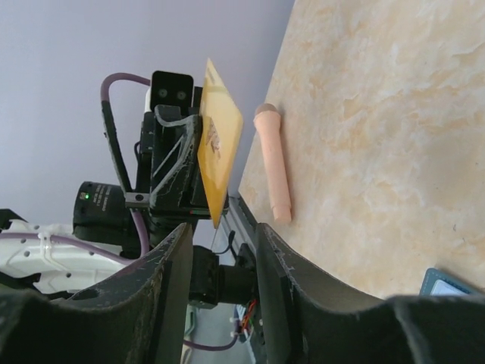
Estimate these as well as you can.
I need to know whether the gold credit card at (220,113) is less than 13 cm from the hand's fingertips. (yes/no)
Yes
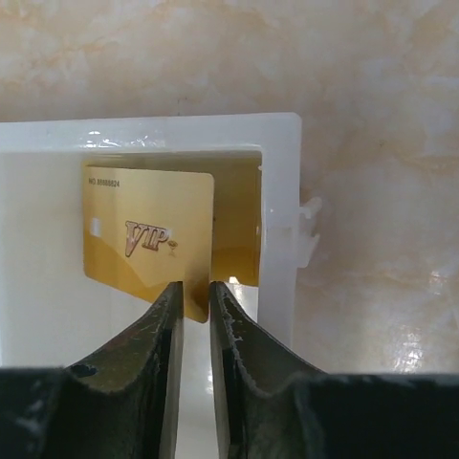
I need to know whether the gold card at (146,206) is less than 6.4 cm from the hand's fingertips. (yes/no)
Yes
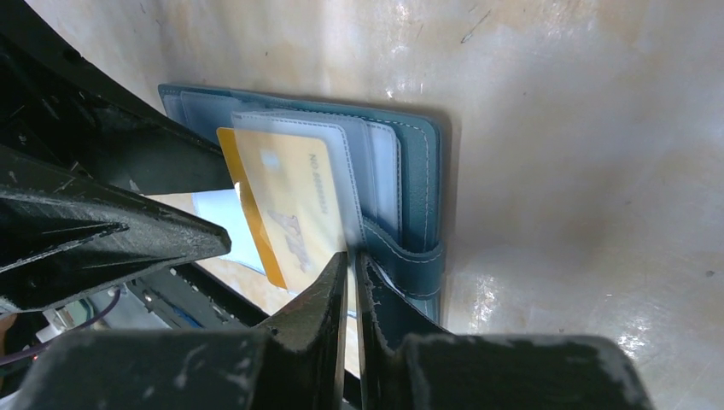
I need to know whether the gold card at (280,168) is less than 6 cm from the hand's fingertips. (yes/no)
Yes
